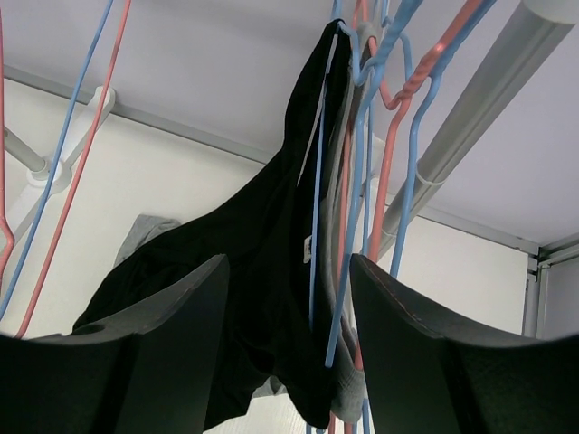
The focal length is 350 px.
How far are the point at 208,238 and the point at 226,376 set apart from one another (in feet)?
0.636

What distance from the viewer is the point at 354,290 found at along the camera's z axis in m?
0.141

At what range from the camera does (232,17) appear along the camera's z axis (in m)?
0.405

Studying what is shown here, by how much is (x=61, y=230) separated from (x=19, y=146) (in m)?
0.134

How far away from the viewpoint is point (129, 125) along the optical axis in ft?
2.066

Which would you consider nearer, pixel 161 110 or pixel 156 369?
pixel 156 369

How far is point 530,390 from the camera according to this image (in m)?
0.042

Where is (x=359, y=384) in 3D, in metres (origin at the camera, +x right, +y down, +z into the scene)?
(0.036, 0.084, 0.181)

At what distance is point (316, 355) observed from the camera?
0.633ft

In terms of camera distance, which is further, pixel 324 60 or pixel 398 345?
pixel 324 60

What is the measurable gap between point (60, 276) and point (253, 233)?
0.305 metres

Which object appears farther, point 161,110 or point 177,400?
point 161,110

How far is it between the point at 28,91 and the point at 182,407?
2.532 feet

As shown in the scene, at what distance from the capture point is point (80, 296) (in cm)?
51.7

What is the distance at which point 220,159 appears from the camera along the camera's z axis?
616mm

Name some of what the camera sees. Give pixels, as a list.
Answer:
- blue hanger (316, 208)

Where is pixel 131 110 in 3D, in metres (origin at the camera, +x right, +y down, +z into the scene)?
(-0.292, -0.204, 0.643)

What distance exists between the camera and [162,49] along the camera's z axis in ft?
1.599
